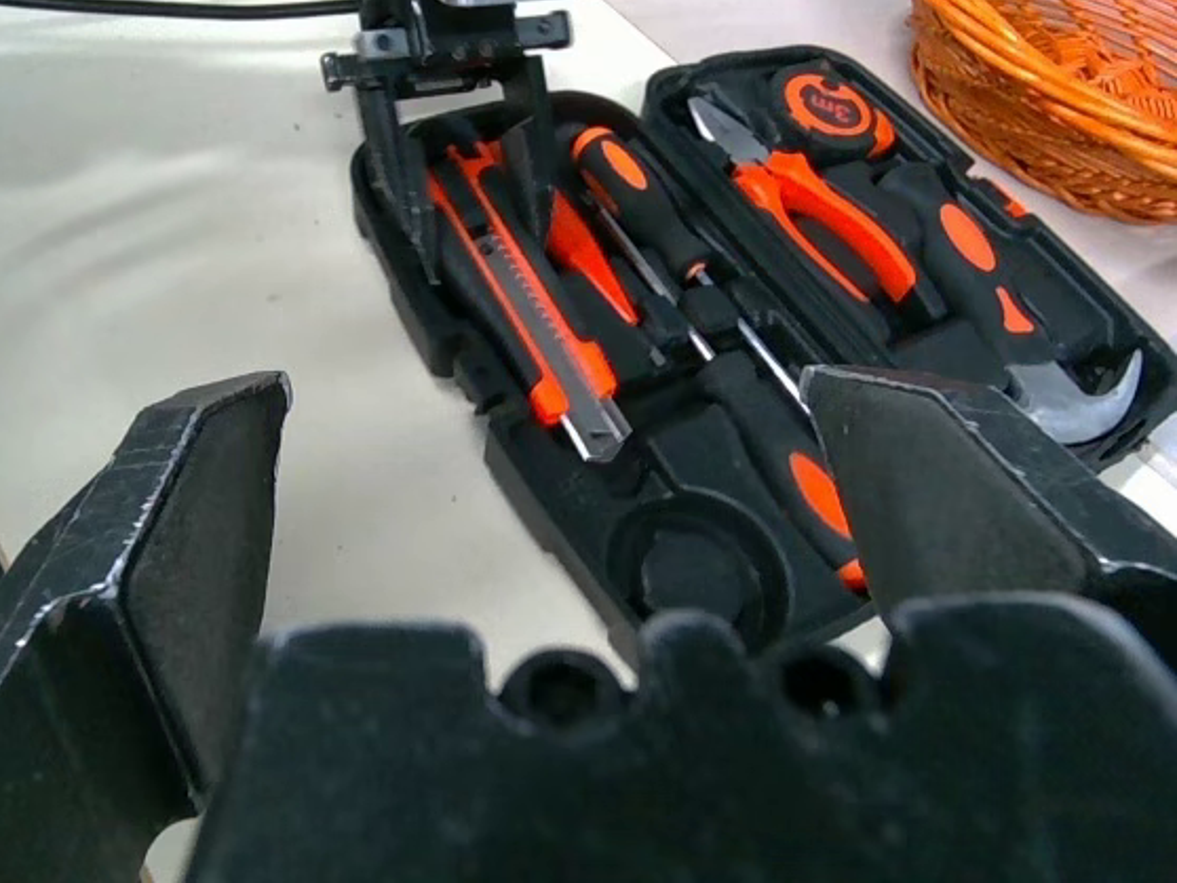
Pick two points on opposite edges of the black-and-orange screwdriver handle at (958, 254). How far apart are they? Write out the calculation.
Real size ~ 10.2 cm
Endpoints: (898, 167), (1034, 363)
Apparent size = sqrt((1034 - 898)**2 + (363 - 167)**2) = 239 px
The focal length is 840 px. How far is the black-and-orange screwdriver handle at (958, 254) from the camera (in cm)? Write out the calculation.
Distance from the camera = focal length * real size / apparent size = 840 * 10.2 / 239 = 35.8 cm
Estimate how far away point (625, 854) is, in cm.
4.6
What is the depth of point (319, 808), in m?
0.049
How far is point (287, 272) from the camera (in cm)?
31.5
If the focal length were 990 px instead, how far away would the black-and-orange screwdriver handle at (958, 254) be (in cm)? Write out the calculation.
Distance from the camera = focal length * real size / apparent size = 990 * 10.2 / 239 = 42.3 cm
